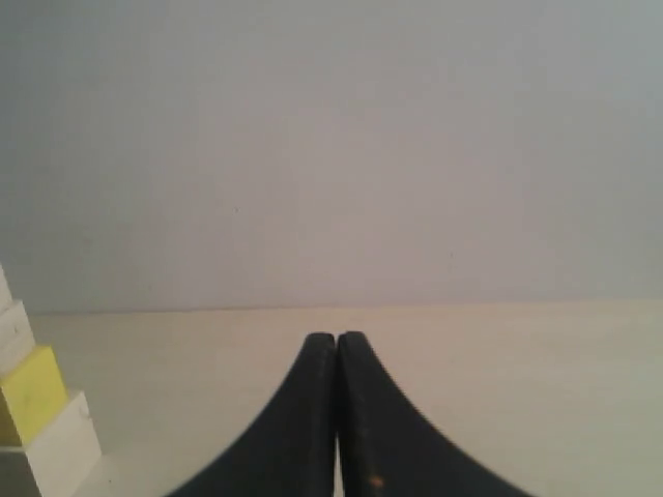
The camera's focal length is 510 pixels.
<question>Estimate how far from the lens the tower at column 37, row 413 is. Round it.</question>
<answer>Around 0.43 m</answer>
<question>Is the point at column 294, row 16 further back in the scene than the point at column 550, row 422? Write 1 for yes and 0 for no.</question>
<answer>1</answer>
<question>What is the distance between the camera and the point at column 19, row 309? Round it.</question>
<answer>Around 0.45 m</answer>
